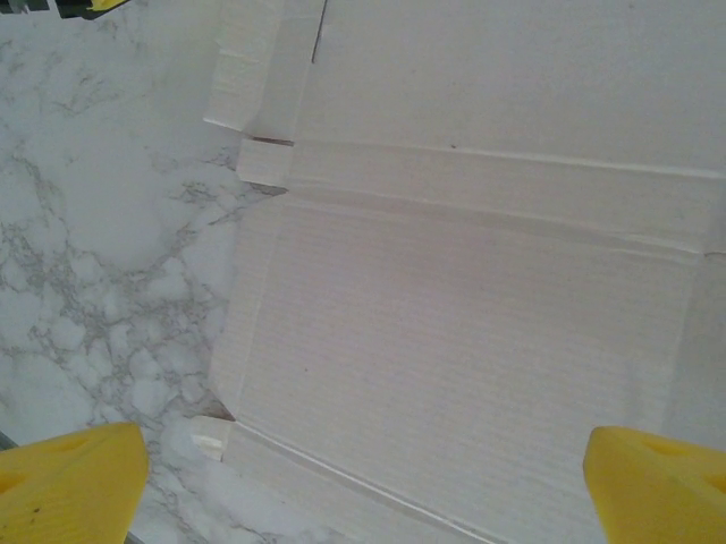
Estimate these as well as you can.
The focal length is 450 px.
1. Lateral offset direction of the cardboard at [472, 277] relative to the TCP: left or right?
right
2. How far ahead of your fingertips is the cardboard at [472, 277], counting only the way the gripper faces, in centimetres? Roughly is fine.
11
